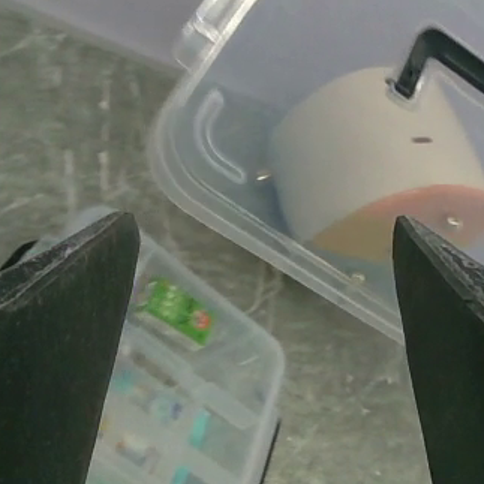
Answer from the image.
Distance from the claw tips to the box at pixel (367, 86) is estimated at 0.109 meters.
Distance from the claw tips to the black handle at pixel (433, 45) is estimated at 0.139 meters.
